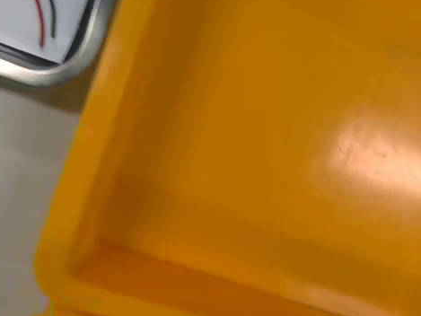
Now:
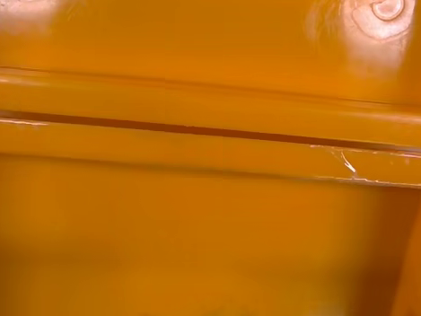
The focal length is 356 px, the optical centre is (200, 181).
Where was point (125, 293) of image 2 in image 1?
out of view
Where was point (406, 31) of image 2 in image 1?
out of view
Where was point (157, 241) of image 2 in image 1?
out of view
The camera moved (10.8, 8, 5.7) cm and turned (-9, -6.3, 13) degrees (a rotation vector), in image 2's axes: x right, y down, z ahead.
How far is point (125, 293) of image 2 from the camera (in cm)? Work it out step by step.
Match in image 1: out of view, so can't triangulate
Depth: about 23.8 cm
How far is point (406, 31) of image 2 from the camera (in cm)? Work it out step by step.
Match in image 1: out of view, so can't triangulate
Depth: about 20.5 cm
